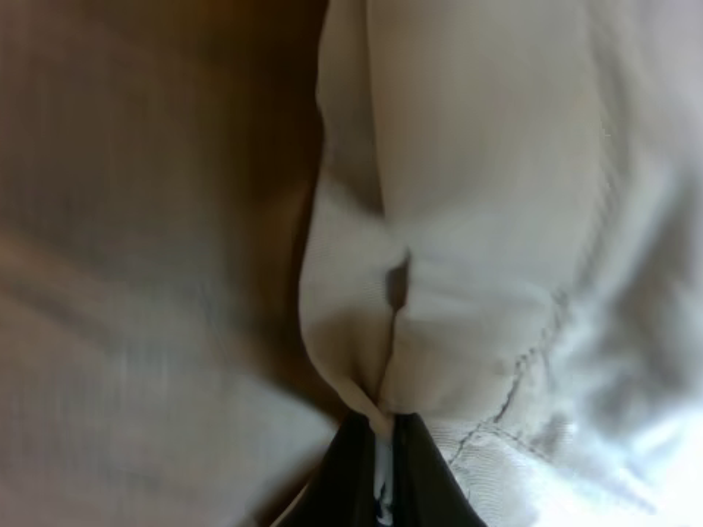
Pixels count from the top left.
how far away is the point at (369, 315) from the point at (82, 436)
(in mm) approx. 63 millimeters
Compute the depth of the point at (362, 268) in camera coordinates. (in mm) approx. 85 millimeters
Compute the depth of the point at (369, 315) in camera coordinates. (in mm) approx. 88 millimeters
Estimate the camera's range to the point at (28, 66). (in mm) approx. 72 millimeters
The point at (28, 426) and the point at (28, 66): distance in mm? approx. 67 millimeters
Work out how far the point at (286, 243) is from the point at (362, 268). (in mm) approx. 14 millimeters
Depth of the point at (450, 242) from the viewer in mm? approx. 83 millimeters
